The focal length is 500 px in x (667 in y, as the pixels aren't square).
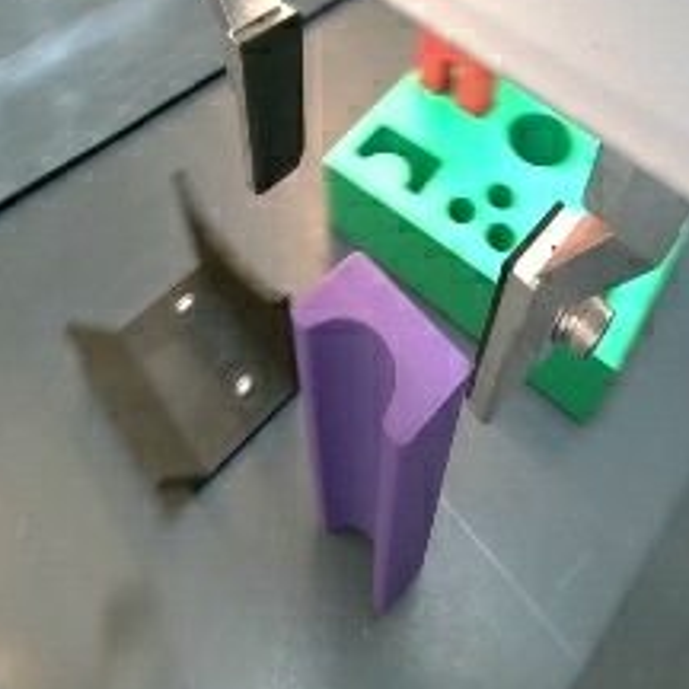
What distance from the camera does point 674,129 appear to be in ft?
0.20

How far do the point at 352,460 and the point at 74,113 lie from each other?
1.270ft

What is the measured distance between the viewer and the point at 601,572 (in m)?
0.29

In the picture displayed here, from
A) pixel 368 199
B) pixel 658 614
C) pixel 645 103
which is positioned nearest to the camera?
pixel 645 103

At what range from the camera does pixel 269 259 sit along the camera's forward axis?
0.40 metres

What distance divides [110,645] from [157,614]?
28 mm

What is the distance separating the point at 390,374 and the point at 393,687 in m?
0.15

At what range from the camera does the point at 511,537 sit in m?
0.30

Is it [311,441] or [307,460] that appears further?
[307,460]

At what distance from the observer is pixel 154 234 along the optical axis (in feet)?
1.38

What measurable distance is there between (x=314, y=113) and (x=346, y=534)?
0.32m

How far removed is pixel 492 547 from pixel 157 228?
0.32m

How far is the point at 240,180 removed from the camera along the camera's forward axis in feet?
1.48

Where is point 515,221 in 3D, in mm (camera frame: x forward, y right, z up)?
(348, 118, 64)

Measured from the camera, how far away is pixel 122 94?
47.8cm

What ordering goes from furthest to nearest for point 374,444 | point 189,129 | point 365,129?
point 189,129 → point 365,129 → point 374,444

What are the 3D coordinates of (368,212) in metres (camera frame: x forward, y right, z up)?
(0.378, 0.018, 0.074)

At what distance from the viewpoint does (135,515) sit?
1.007 ft

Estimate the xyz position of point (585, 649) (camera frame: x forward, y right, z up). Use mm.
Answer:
(268, 131, -125)

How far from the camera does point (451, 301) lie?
361mm

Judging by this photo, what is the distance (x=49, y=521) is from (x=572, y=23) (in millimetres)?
342

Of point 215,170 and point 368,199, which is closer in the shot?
point 368,199

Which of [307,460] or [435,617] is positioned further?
[307,460]
